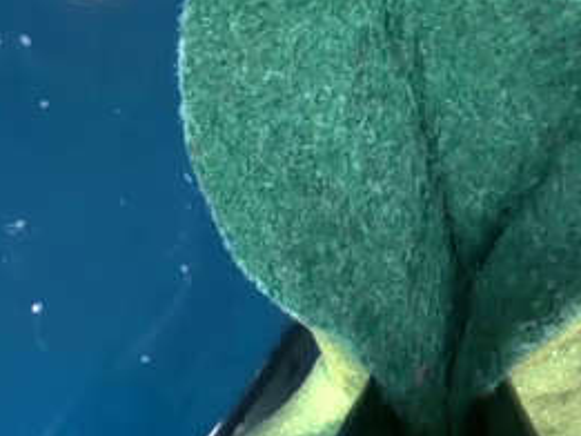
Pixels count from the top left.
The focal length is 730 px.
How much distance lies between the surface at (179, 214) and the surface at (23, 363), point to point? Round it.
roughly 6 cm

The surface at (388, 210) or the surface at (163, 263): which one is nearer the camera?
the surface at (388, 210)

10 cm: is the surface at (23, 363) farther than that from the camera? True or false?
true

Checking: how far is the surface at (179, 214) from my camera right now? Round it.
roughly 23 cm

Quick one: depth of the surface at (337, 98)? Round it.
roughly 9 cm

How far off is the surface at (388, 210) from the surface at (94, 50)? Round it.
roughly 15 cm

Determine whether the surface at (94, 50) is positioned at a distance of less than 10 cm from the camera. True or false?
false

